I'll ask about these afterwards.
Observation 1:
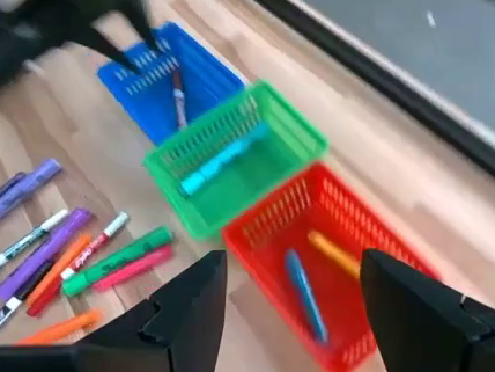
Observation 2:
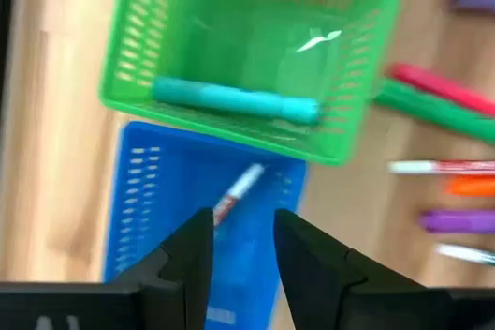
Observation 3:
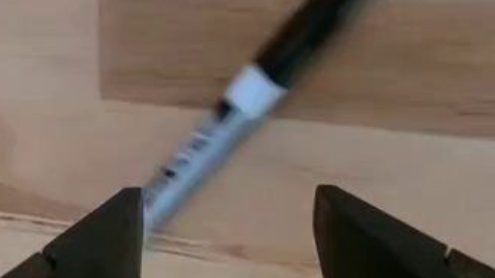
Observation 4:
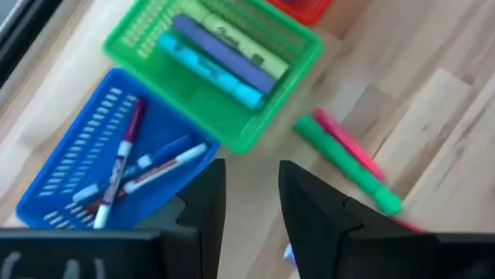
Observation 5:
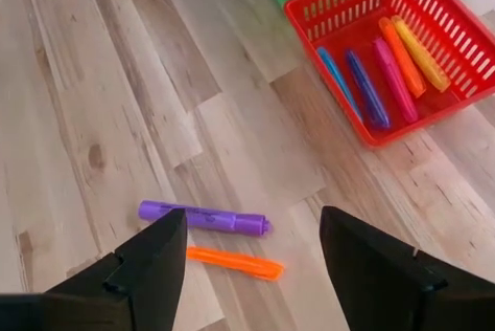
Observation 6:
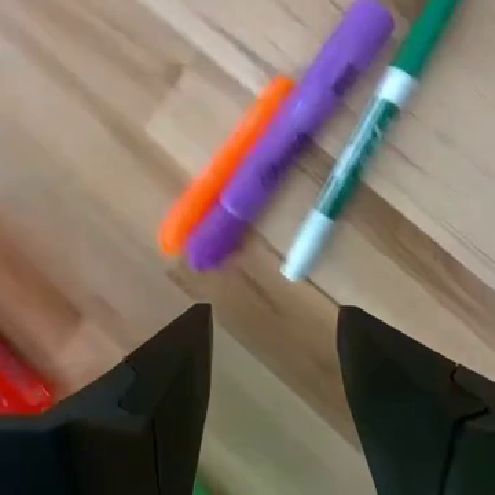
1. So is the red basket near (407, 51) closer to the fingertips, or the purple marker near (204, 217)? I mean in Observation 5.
purple marker
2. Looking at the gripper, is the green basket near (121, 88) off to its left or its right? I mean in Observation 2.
left
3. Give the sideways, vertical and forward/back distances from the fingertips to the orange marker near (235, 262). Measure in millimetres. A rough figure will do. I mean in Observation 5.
2 left, 122 down, 140 forward
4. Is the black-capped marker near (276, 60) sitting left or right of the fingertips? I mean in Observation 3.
right
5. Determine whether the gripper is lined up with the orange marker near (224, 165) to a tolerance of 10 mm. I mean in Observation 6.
nope
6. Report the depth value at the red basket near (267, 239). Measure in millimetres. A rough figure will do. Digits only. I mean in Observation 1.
376
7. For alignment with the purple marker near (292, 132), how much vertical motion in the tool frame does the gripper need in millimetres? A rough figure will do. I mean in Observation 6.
40 up
